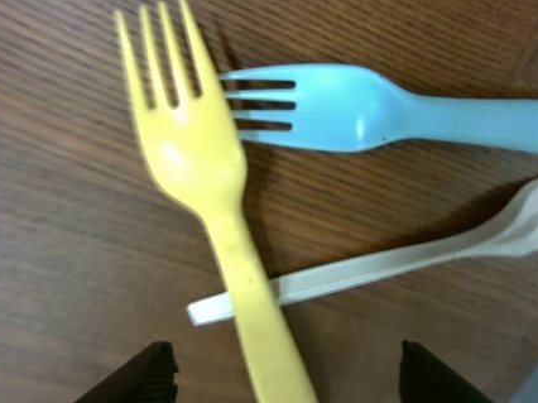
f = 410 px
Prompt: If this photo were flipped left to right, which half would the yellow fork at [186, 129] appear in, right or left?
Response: Right

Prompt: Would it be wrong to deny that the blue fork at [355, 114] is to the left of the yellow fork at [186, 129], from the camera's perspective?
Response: No

